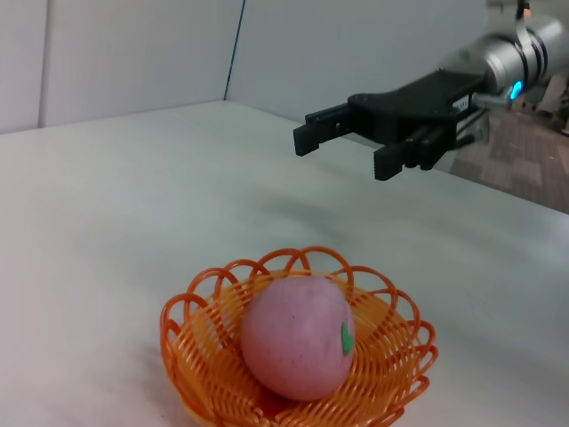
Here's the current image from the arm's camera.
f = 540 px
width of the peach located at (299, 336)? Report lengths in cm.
Probably around 5.6 centimeters.
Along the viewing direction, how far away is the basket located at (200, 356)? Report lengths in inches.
Somewhere near 10.5 inches.
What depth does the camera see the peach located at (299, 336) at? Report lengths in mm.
251 millimeters from the camera.
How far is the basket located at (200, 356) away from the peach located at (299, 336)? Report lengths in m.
That's roughly 0.052 meters.
